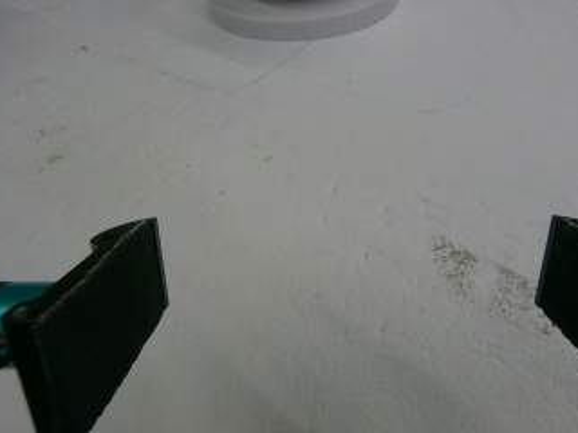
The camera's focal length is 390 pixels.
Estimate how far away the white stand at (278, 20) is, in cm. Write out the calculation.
True span ≈ 13.3 cm
Edges: (215, 20), (378, 20)
Span in pixels = 378 − 215 = 163 px
Depth = focal length × true span / span in pixels = 390 × 13.3 / 163 = 31.8 cm
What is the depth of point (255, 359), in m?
0.14
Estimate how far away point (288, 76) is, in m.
0.27
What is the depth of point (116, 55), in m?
0.31
